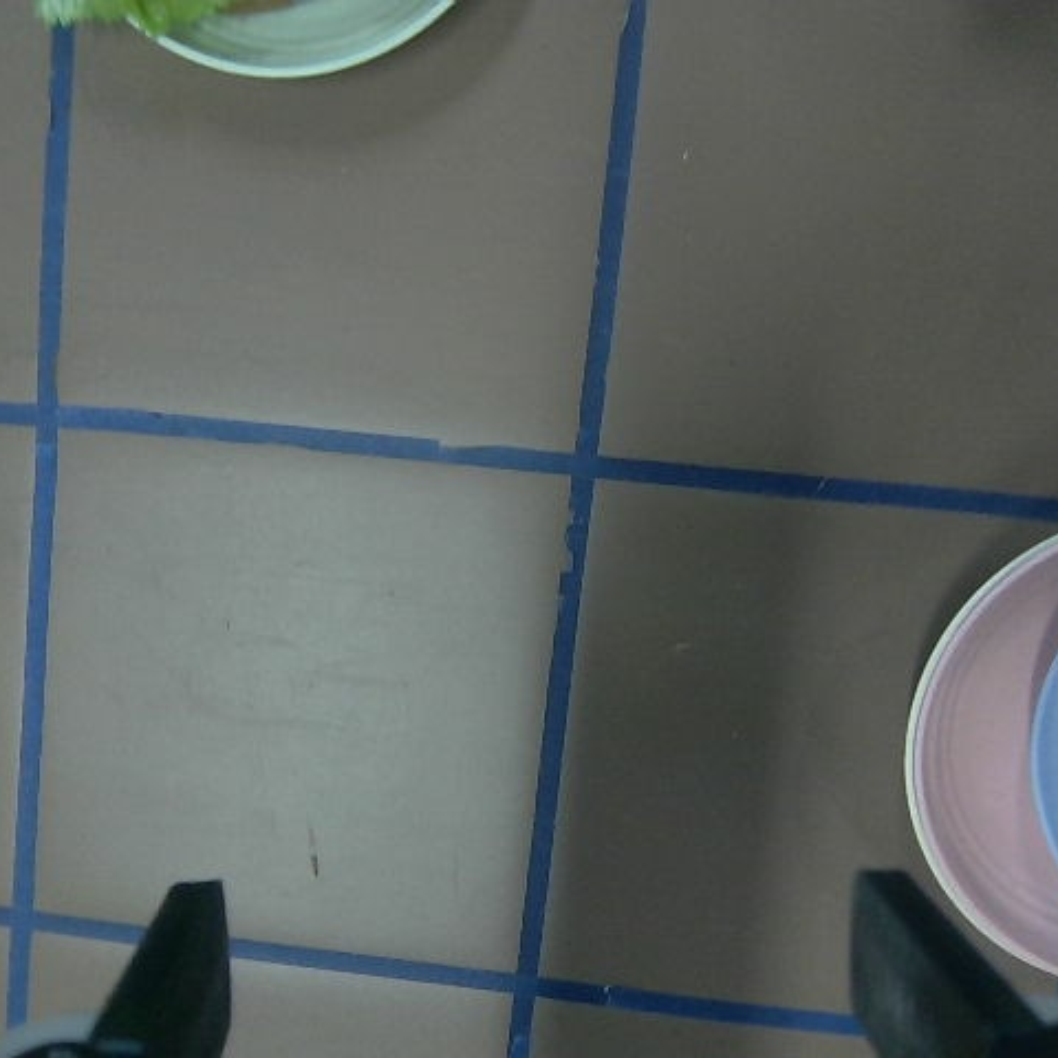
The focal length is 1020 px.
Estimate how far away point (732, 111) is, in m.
0.43
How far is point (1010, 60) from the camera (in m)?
0.41
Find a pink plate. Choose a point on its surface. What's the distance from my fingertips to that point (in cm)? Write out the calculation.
Where the fingertips would meet: at (532, 899), depth ≈ 16.0 cm
Pink plate: at (988, 854), depth ≈ 44.2 cm
Ahead = object depth − fingertip depth = 44.2 − 16.0 = 28.2 cm
Right of the fingertips ≈ 21.9 cm
Down from the fingertips ≈ 8.2 cm
Straight-line distance = √(ahead² + right² + down²) = √(28.2² + 21.9² + 8.2²) = 36.6 cm
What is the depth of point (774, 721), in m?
0.45
